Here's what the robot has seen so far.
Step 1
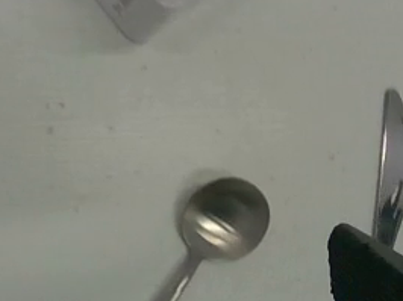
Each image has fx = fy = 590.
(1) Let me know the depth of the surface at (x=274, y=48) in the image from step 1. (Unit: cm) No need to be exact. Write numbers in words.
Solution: Thirty-seven centimetres.
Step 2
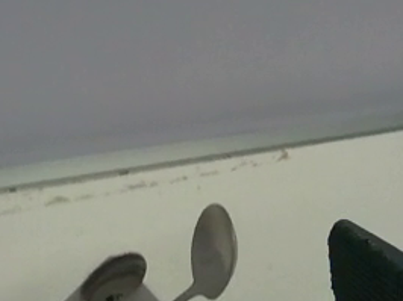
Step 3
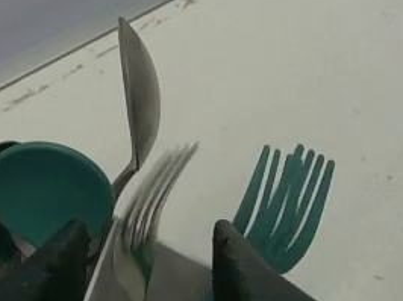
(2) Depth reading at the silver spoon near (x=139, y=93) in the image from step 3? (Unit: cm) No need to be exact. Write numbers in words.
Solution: Nineteen centimetres.
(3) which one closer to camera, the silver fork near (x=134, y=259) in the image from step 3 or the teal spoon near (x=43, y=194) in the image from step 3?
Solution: The teal spoon.
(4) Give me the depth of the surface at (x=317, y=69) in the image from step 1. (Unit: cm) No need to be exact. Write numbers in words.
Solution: Thirty-eight centimetres.
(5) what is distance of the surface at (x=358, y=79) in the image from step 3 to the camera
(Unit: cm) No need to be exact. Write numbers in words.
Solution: Forty-three centimetres.
